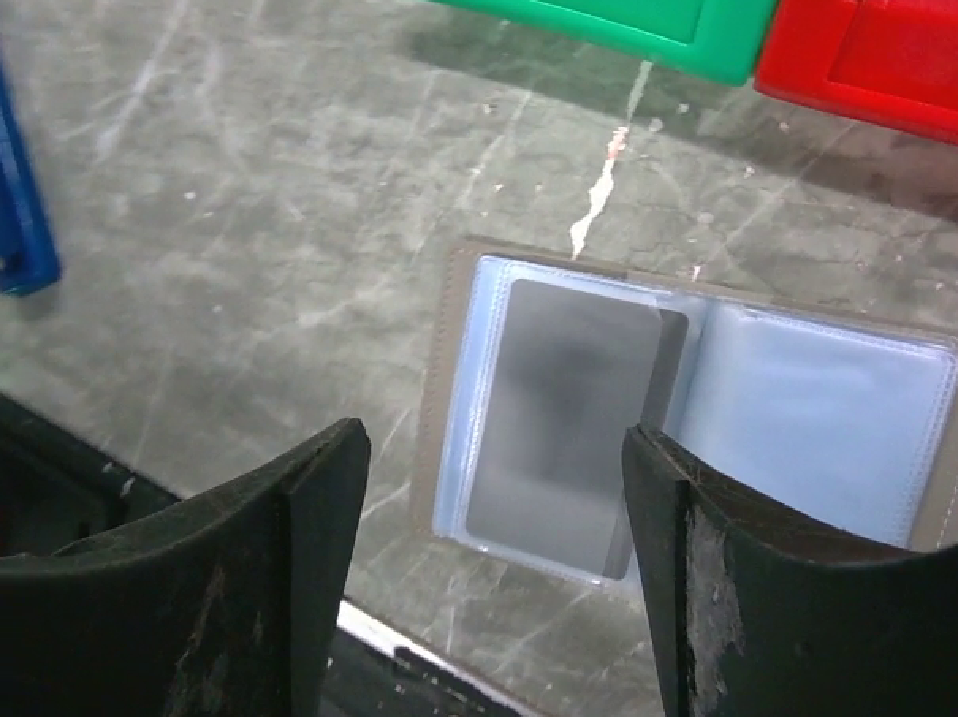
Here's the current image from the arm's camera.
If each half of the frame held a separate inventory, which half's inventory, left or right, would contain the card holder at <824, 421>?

Right

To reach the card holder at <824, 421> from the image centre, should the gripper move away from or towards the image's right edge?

Towards

